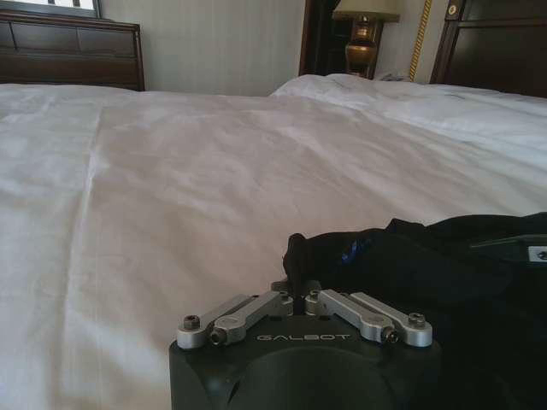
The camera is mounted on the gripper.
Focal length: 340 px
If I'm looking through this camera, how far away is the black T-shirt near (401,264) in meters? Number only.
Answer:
0.249
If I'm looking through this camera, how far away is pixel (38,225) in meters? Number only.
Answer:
0.330
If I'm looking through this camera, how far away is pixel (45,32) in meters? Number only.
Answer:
2.146
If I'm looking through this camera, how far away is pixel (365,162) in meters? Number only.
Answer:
0.600
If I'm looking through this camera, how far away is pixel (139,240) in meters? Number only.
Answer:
0.311
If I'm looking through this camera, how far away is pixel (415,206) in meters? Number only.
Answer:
0.468
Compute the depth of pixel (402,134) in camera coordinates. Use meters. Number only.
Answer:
0.840
